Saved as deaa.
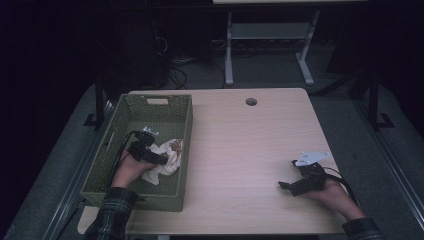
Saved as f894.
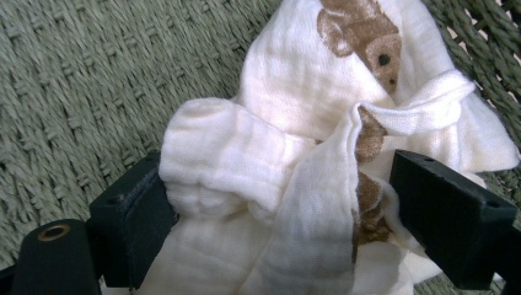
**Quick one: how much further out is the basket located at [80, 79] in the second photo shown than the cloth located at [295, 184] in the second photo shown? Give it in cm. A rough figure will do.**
The basket located at [80, 79] in the second photo shown is 5 cm farther back.

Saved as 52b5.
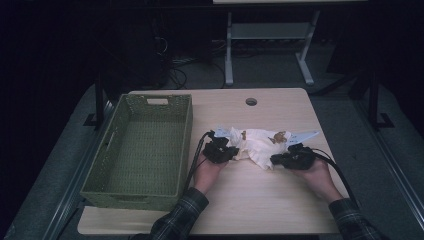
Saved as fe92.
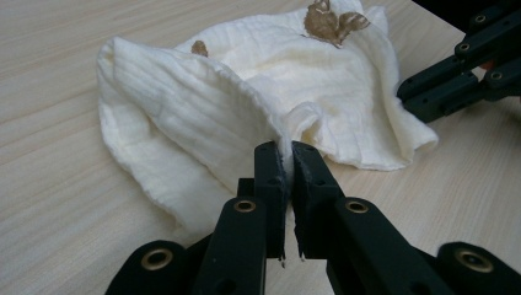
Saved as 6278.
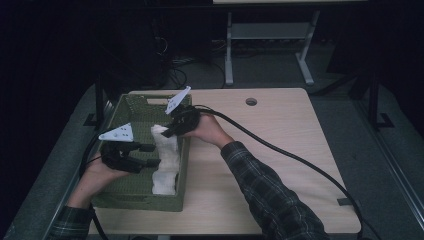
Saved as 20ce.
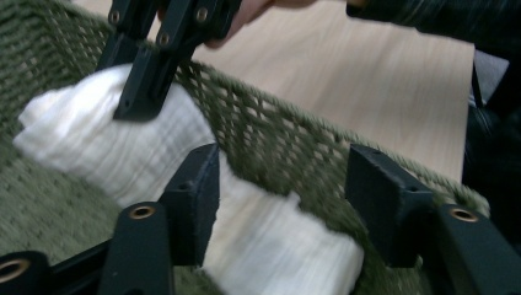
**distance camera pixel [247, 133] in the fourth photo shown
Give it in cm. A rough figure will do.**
13 cm.

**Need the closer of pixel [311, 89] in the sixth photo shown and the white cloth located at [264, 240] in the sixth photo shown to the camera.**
The white cloth located at [264, 240] in the sixth photo shown is closer.

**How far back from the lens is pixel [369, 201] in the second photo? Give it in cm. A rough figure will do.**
I'd estimate 9 cm.

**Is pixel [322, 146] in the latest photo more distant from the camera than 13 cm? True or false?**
true

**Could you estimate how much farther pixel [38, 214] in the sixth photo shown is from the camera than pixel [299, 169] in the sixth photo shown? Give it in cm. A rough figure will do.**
Close to 3 cm.

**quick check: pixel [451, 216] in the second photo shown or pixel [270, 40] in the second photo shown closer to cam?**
Pixel [451, 216] in the second photo shown is nearer.

